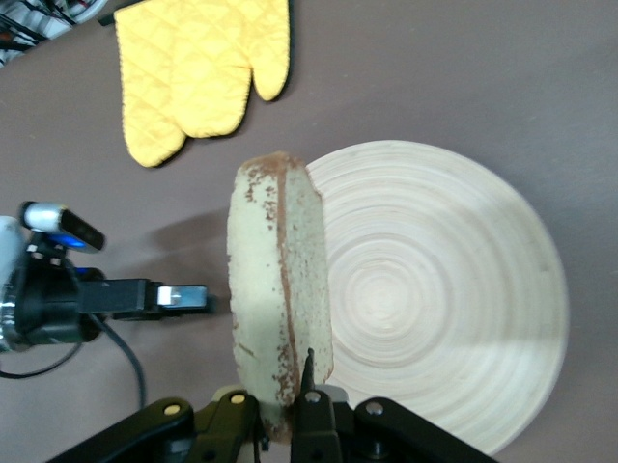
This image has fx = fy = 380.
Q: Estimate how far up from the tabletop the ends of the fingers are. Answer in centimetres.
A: The drop is 23.4 cm.
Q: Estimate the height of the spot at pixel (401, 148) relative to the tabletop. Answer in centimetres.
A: Its height is 3.8 cm.
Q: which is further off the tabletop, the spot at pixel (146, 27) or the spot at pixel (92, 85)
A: The spot at pixel (146, 27) is higher.
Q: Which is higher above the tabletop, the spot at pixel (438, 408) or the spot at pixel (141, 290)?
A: The spot at pixel (141, 290) is higher.
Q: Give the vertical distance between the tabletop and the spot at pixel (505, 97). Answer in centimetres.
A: It's 0.0 cm up.
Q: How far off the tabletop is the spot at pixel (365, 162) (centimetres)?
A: It's 3.5 cm up.
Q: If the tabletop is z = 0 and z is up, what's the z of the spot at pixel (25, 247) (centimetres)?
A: It's 17.6 cm up.
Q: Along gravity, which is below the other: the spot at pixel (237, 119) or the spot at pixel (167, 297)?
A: It's the spot at pixel (237, 119).
